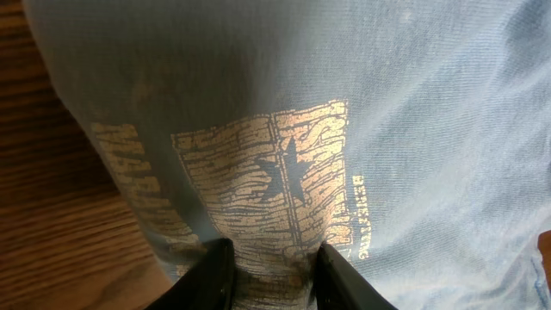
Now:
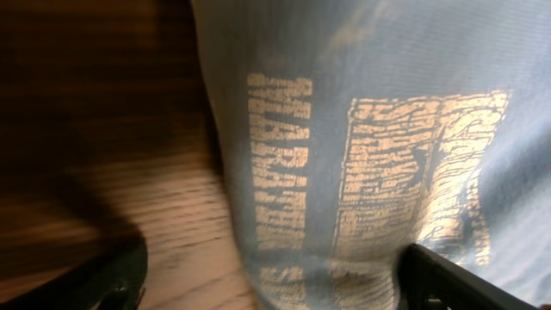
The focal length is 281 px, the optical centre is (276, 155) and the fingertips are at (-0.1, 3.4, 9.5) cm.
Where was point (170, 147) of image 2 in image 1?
[100, 176]
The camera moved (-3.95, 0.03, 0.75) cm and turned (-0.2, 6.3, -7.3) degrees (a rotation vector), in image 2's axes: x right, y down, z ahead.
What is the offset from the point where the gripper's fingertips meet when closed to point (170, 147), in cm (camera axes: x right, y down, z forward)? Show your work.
In image 1: (100, 176)
Lens distortion: small
Without the rotation = (100, 176) rotated by (0.2, -6.3, 7.3) degrees = (52, 150)
Shift in x = 52 - 170 = -118 px
Pixels from centre = 52 - 276 = -224 px
Depth = (focal length * move right - pixels from centre * move ahead) / shift = (281 * (-3.95) - (-224) * 0.75) / (-118) = (-1109.95 - (-168)) / (-118) = -941.95 / (-118) = 8.0 cm
Right of the camera = (x - centre x) * depth / focal length = (170 - 276) * 8.0 / 281 = -3.0 cm
Down from the camera = (y - centre y) * depth / focal length = (147 - 155) * 8.0 / 281 = -0.2 cm
From the fingertips = (right, down, depth) - fingertips = (-3.0, -0.2, 8.0) - (-0.1, 3.4, 9.5) = (-2.9, -3.6, -1.5) cm
Between the fingers? no
